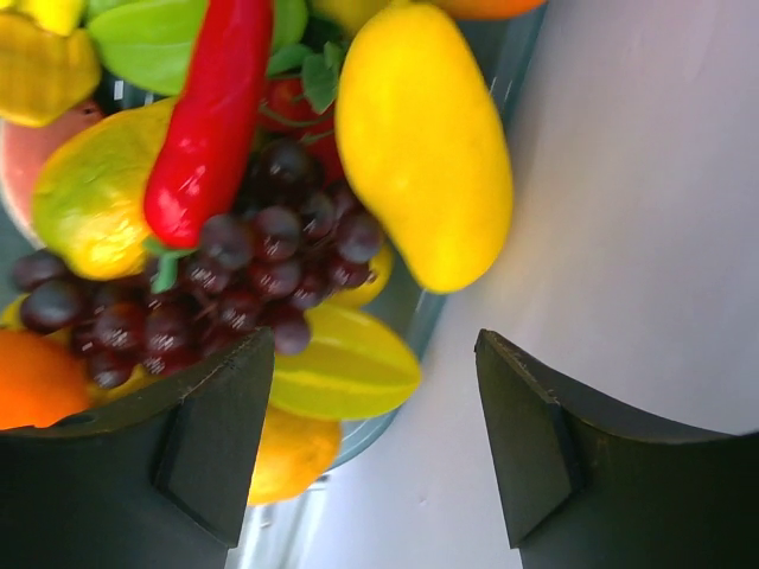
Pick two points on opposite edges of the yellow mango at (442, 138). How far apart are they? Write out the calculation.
True span ~ 6.2 cm
Edges: (349, 180), (497, 114)
Span in the image = sqrt((497 - 349)**2 + (180 - 114)**2) = 162 px
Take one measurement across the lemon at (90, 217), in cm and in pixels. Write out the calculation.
True span ~ 6.6 cm
Edges: (80, 275), (108, 118)
Span in the image = sqrt((108 - 80)**2 + (275 - 118)**2) = 159 px
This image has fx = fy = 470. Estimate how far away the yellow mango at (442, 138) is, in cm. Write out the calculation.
Depth = focal length * true span / span in the image = 470 * 6.2 / 162 = 18.0 cm
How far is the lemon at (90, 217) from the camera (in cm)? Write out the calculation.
Depth = focal length * true span / span in the image = 470 * 6.6 / 159 = 19.5 cm
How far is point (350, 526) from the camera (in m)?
0.36
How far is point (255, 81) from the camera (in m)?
0.16
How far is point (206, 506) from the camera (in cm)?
9.4
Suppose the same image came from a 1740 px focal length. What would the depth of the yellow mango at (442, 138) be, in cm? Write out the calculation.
Depth = focal length * true span / span in the image = 1740 * 6.2 / 162 = 66.6 cm
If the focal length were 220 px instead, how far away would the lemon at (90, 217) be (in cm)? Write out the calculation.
Depth = focal length * true span / span in the image = 220 * 6.6 / 159 = 9.1 cm
